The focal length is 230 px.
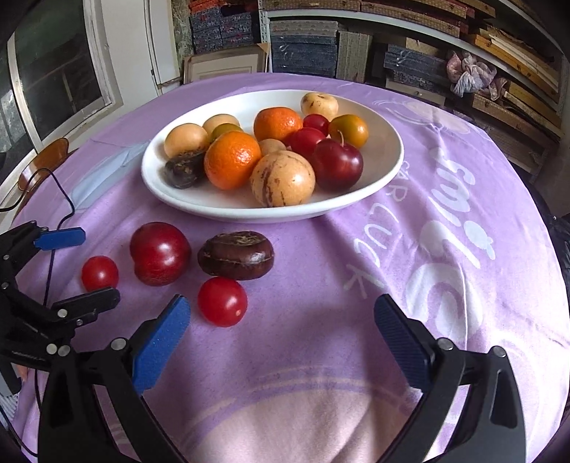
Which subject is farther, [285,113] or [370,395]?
[285,113]

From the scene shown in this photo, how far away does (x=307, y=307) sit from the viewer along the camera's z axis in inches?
4.85

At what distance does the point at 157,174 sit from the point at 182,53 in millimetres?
1674

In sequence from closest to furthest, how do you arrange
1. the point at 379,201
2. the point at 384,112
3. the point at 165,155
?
the point at 379,201, the point at 165,155, the point at 384,112

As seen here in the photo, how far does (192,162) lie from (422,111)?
1.474 feet

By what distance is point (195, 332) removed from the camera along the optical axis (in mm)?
113

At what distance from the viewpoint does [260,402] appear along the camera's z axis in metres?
0.09

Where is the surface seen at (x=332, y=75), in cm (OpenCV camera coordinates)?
(27.3, -90.0, 104.6)

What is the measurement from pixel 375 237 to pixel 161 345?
0.14 metres

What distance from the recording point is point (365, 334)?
0.11 meters

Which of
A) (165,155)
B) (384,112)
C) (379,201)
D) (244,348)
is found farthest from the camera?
(384,112)

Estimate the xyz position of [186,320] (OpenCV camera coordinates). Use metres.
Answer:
(-0.051, 0.045, 0.101)

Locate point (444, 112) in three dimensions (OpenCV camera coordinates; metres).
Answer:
(0.374, -0.281, 0.374)

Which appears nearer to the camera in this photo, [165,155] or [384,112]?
[165,155]

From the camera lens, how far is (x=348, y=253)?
0.456 feet

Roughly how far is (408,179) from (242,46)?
152.0 centimetres

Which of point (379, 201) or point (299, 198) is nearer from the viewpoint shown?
point (299, 198)

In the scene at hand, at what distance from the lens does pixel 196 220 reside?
169 millimetres

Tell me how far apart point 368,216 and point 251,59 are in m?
1.34

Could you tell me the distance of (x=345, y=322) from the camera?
11.6 cm

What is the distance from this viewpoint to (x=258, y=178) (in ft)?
0.46

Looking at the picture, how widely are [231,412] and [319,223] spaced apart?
133mm

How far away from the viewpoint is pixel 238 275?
110mm
